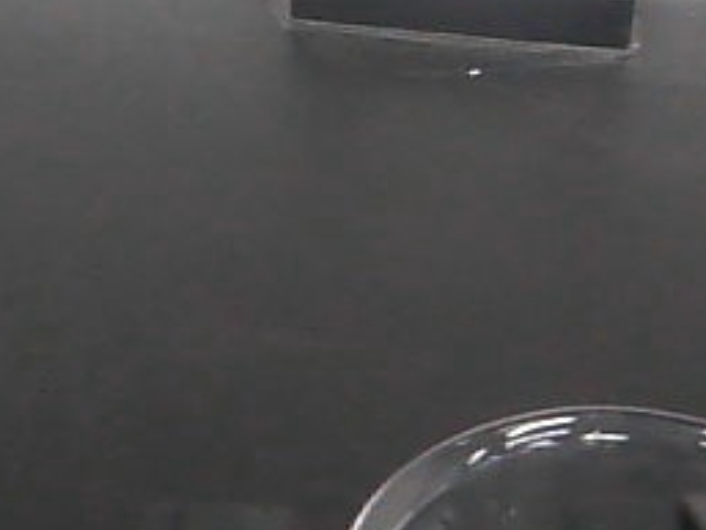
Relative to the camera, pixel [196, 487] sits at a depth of 31 cm.
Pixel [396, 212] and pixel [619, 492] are 24 cm apart.
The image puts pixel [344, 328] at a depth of 38 cm.
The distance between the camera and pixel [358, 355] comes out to 36 cm.
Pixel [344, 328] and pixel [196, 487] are 8 cm apart.
